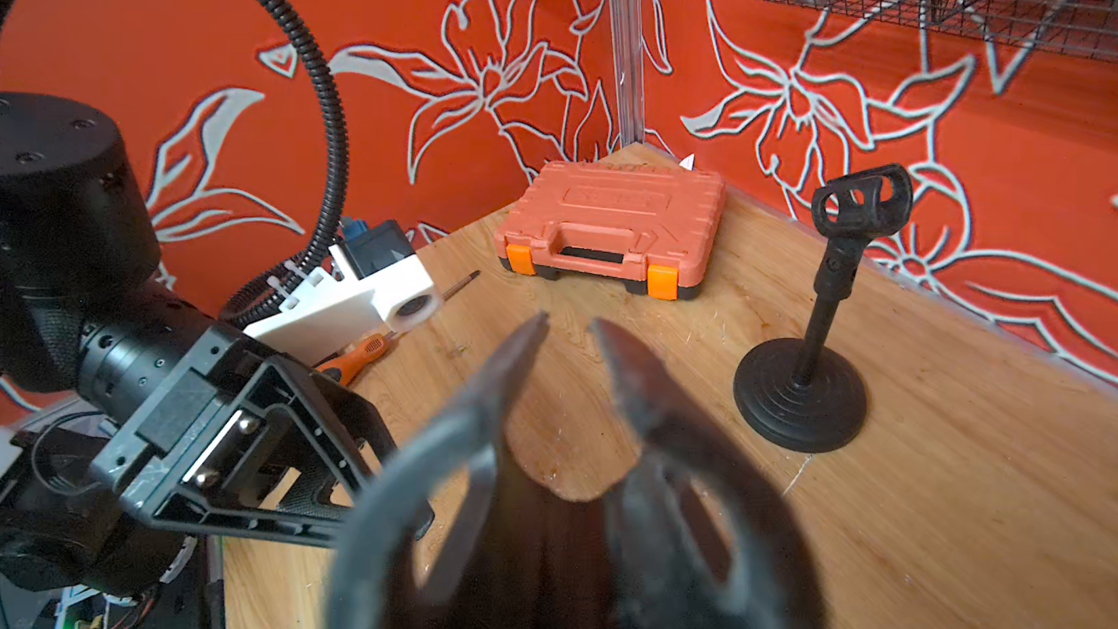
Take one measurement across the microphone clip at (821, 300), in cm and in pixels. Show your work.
Physical size ≈ 22.1 cm
Opposite edges: (789, 448), (849, 174)
Size in pixels = sqrt((849 - 789)^2 + (448 - 174)^2) = 280 px
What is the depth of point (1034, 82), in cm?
37.7
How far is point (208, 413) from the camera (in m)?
0.175
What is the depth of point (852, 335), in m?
0.475
